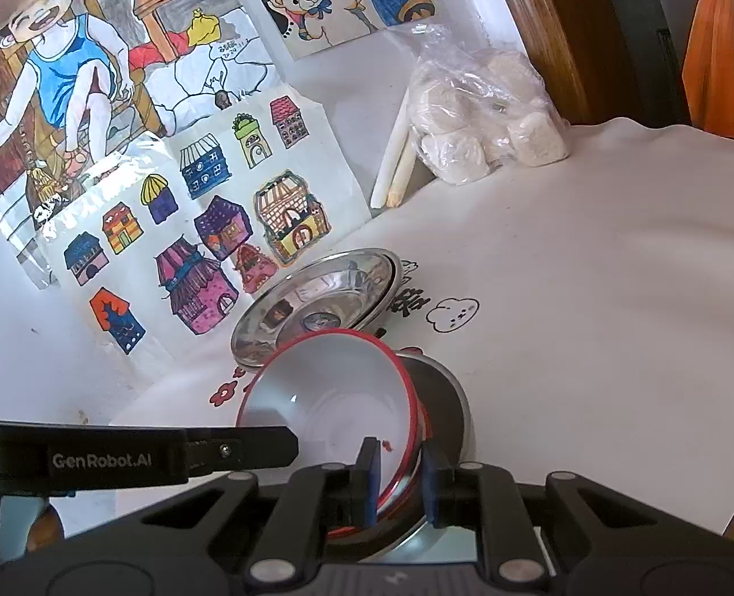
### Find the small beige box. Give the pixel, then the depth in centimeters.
Not in view

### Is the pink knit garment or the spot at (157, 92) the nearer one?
No pink knit garment in view

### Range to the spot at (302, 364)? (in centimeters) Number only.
18.2

